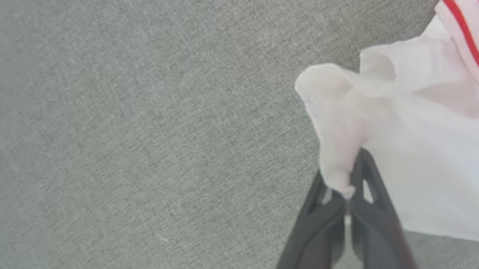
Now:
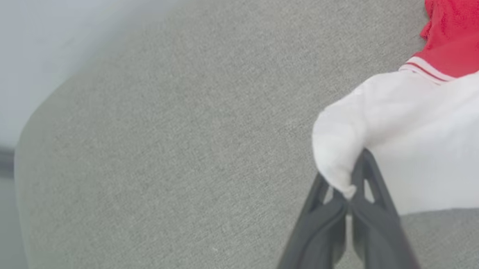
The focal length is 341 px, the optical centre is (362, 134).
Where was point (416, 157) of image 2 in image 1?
moved
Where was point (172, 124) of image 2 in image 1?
[72, 37]
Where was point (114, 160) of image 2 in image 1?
[0, 95]
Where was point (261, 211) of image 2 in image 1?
[227, 186]
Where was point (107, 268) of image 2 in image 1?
[23, 252]
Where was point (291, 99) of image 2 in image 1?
out of view
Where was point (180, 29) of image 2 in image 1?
out of view
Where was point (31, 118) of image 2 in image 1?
out of view
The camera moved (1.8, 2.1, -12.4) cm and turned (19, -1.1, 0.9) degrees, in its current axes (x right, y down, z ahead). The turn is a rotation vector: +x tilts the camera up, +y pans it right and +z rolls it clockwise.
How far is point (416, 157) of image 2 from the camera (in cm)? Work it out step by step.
Same point in image 1: it moved, so can't triangulate
Depth by eye ≈ 13.8 cm
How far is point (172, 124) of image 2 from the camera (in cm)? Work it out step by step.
Same point in image 1: (72, 37)
Lens distortion: too large to triangulate
Depth by eye ≈ 32.8 cm
